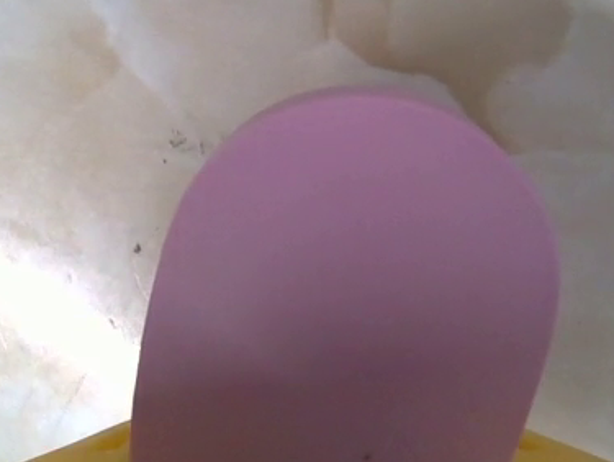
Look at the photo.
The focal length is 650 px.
Q1. please estimate depth for point (x=259, y=99)
Use cm. Answer in JSON.
A1. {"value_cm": 10}

Q2. From the viewpoint of this shot, is the pink oval charging case seen at (x=349, y=349) under 20 cm away? Answer in JSON.
A2. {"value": true}

Q3. How far do you reckon the pink oval charging case seen at (x=349, y=349) is from point (x=478, y=112) in cm? Answer in JSON.
A3. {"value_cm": 5}

Q4. From this vantage point, how far off is point (x=401, y=23) in cm? Answer in JSON.
A4. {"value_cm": 10}

